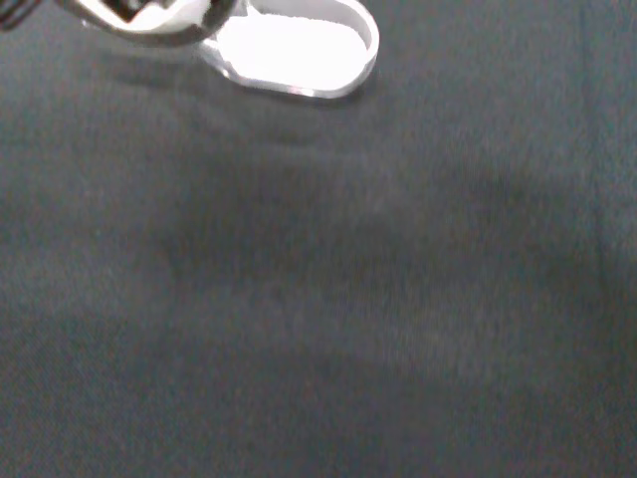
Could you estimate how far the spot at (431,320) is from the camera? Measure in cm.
I'd estimate 17.2cm.
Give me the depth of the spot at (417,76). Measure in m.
Roughly 0.219m.
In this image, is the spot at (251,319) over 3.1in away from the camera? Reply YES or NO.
YES
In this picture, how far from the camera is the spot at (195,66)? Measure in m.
Somewhere near 0.222m.
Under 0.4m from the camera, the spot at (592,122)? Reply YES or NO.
YES
